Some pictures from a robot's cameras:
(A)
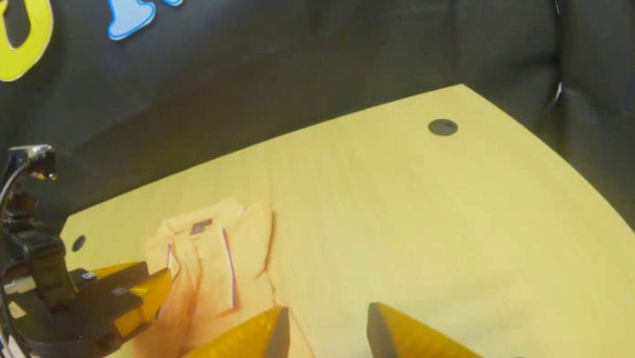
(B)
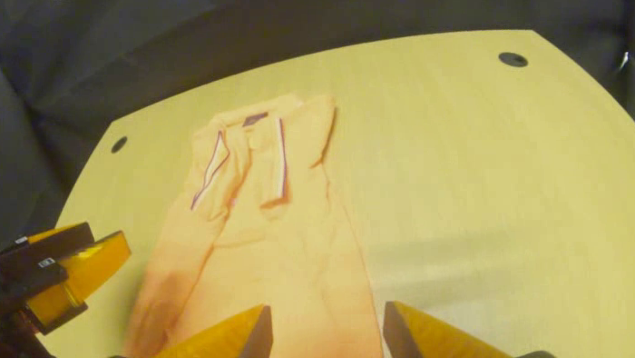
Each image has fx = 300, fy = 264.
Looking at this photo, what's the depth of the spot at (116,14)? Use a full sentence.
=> The distance between the lens and the spot at (116,14) is 45.6 cm.
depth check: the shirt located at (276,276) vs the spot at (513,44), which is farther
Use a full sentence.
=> Comparing how far the shirt located at (276,276) and the spot at (513,44) are from the camera, the farther is the spot at (513,44).
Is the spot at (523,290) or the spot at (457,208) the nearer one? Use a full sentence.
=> Measured from the camera, the closer of the spot at (523,290) and the spot at (457,208) is the spot at (523,290).
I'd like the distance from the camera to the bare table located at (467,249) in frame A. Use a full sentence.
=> The image puts the bare table located at (467,249) in frame A at a depth of 30.6 cm.
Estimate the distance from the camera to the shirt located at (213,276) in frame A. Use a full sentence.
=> The range from the camera to the shirt located at (213,276) in frame A is 37.2 cm.
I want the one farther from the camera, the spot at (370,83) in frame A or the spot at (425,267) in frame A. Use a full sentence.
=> From the camera's viewpoint, the farther of the spot at (370,83) in frame A and the spot at (425,267) in frame A is the spot at (370,83) in frame A.
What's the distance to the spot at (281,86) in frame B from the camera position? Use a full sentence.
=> The spot at (281,86) in frame B is at a depth of 53.4 cm.
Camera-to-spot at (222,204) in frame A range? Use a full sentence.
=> The image puts the spot at (222,204) in frame A at a depth of 50.1 cm.
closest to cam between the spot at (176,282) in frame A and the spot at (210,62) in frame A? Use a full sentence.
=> For the spot at (176,282) in frame A versus the spot at (210,62) in frame A, closer to the camera is the spot at (176,282) in frame A.
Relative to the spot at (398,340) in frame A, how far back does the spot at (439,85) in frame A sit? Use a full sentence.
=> The camera's distance to the spot at (439,85) in frame A is greater than its distance to the spot at (398,340) in frame A by 50.4 cm.
